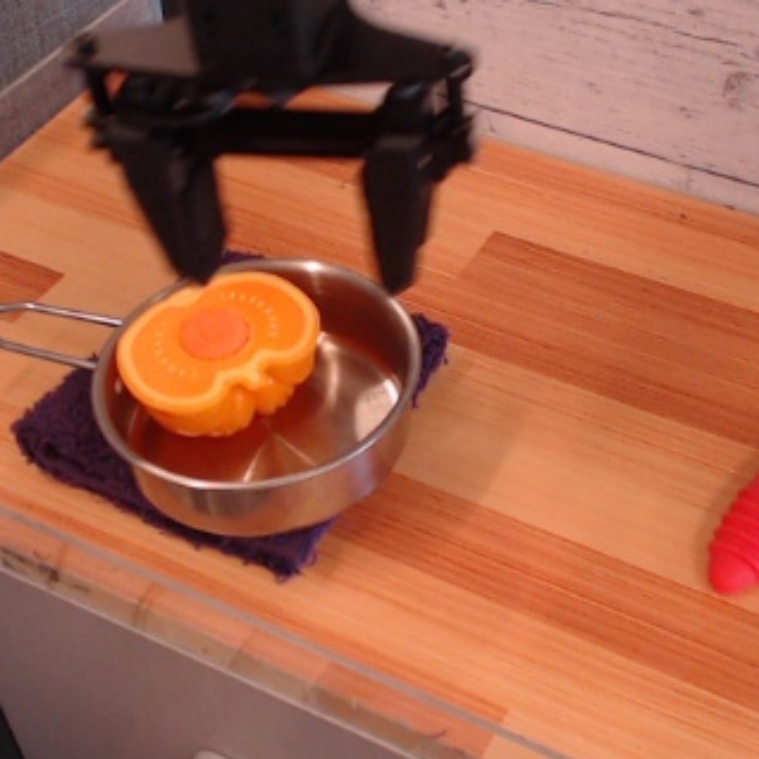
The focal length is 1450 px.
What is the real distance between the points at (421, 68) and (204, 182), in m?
0.08
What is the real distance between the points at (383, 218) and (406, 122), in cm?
2.6
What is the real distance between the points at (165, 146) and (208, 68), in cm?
2.7
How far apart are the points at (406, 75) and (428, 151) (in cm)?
2.3
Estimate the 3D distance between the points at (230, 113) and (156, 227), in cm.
3.7
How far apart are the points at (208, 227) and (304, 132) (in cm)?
5.1
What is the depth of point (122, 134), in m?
0.36
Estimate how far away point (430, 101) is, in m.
0.36
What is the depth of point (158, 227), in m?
0.38
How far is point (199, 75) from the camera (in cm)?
35.0
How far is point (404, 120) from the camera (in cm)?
35.5
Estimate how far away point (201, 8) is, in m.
0.34
